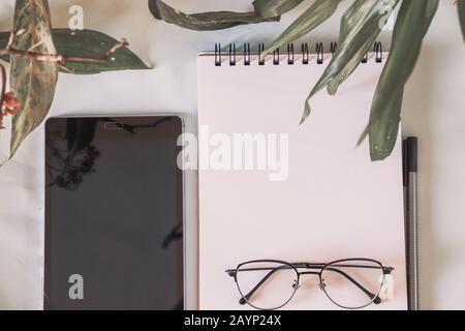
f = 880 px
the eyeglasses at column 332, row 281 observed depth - 73.1 centimeters
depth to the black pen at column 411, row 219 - 72.9 centimeters
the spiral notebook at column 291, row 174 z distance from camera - 73.4 centimeters
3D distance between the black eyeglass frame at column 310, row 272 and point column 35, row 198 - 23.9 centimeters
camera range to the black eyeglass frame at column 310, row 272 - 72.8 centimeters
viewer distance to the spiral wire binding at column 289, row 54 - 73.3 centimeters
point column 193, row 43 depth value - 74.4 centimeters
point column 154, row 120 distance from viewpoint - 74.2 centimeters
